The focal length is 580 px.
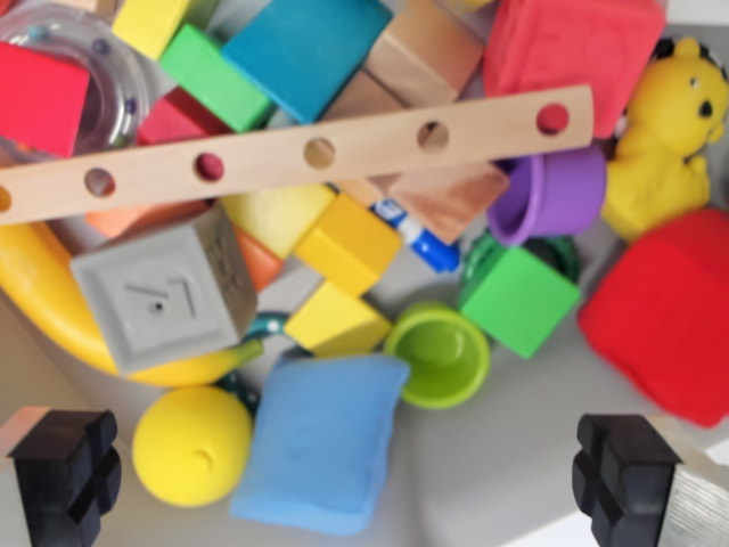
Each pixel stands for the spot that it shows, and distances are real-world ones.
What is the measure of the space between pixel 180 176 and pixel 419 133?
0.371 ft

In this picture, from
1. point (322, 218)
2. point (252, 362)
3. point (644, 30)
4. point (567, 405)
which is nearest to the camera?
point (644, 30)

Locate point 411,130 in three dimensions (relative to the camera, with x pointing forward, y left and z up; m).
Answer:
(0.247, -0.016, 0.062)

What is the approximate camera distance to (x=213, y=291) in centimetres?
24.5

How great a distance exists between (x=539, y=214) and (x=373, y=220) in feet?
0.259

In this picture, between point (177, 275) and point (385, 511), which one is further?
point (385, 511)

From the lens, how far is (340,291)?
301mm

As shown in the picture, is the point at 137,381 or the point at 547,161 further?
the point at 137,381

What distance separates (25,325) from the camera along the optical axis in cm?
30.3

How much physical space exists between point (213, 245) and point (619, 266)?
19.0cm

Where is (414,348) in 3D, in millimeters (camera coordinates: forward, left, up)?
(331, -23, -42)

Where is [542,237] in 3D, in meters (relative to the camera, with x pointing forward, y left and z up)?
(0.308, -0.090, 0.020)

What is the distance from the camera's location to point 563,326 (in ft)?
1.061

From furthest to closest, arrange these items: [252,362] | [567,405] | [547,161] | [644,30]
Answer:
[252,362] → [567,405] → [547,161] → [644,30]

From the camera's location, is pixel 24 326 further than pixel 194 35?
Yes

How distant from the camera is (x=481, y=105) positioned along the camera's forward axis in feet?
0.793

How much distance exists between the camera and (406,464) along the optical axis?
0.310m

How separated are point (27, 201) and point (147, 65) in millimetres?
87

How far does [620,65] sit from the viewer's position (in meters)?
0.233

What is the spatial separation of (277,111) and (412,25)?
0.074m

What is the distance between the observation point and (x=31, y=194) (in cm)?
26.4

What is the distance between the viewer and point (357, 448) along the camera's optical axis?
24.8 centimetres

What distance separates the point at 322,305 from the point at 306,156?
3.33 inches
